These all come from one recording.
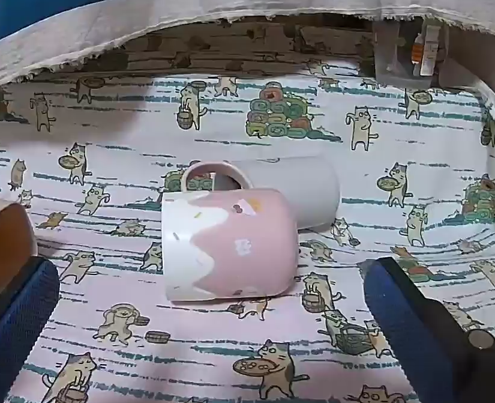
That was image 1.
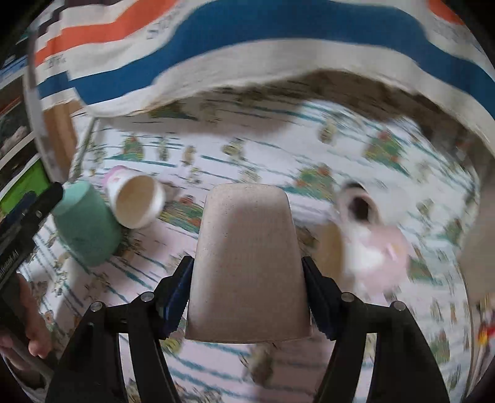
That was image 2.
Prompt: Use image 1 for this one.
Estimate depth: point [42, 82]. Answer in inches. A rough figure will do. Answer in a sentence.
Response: The depth is 15 inches.

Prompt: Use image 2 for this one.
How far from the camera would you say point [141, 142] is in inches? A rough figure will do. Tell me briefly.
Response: Somewhere near 14 inches.

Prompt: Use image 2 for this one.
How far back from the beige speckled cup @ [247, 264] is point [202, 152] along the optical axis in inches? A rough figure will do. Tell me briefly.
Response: by 10 inches

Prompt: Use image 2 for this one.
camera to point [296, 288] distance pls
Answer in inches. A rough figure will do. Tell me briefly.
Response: Around 3 inches.

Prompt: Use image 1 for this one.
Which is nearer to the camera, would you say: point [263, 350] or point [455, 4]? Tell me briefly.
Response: Point [263, 350].

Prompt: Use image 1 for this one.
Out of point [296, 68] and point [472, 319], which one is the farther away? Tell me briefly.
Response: Probably point [296, 68].

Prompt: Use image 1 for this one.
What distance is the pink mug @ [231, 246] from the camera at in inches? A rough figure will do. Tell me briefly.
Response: Approximately 9 inches.

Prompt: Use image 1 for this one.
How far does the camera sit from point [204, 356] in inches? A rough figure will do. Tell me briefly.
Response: 9 inches from the camera.

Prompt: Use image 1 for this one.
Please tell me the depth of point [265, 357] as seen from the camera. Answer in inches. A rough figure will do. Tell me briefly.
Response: Close to 9 inches.

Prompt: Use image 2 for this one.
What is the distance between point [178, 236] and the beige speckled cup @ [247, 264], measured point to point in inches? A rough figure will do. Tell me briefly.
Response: roughly 7 inches

